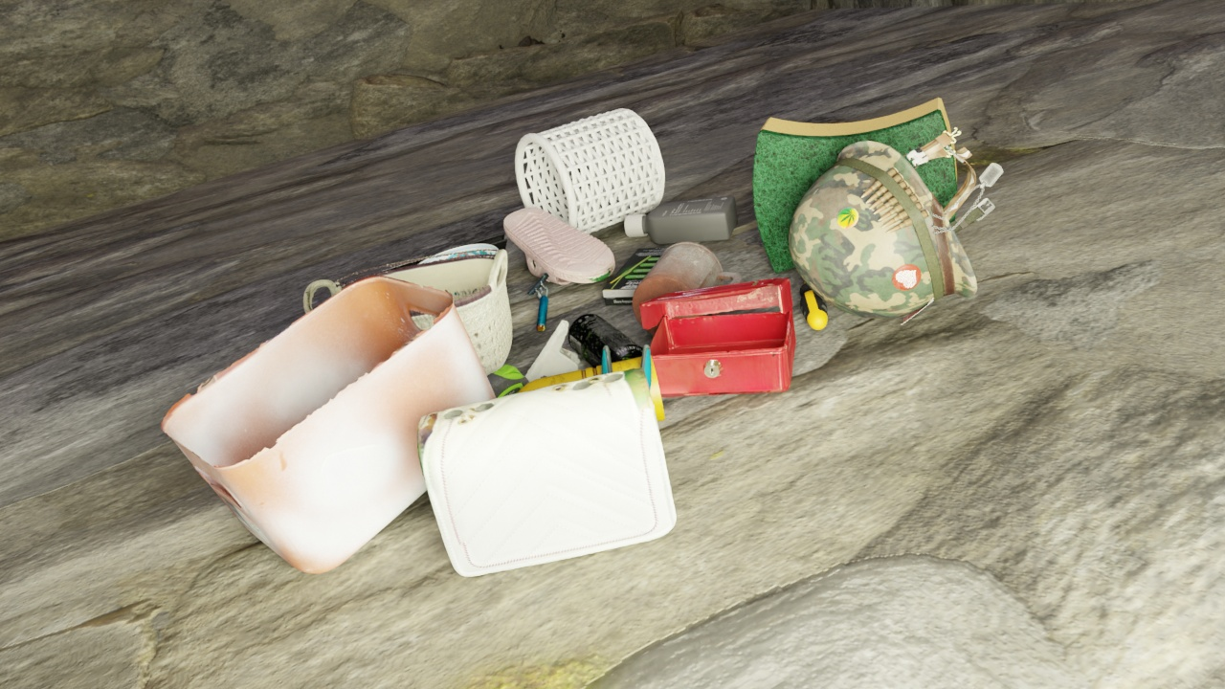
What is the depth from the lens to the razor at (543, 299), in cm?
123.5
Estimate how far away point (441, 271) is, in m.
1.031
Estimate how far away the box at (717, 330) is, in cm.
97.0
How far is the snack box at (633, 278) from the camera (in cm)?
124.9
